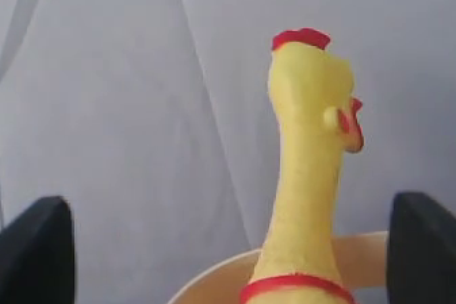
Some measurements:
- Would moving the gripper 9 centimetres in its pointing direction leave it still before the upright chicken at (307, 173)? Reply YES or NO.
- YES
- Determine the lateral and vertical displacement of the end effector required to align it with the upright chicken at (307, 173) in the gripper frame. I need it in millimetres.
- 36 millimetres to the right, 76 millimetres down.
